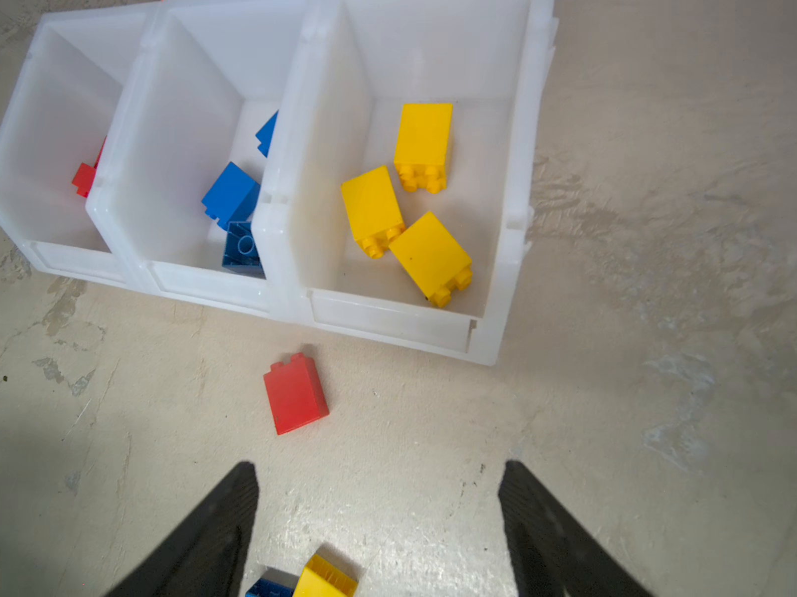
For the blue lego seen at (230,200) to stay on its side of the gripper but get farther away, must it move left or right in the camera's view?
left
Wedging a spacer between the yellow brick seen at (436,262) and the blue lego seen at (230,200), should it be placed just right or left of the yellow brick seen at (436,262) in the image?
left
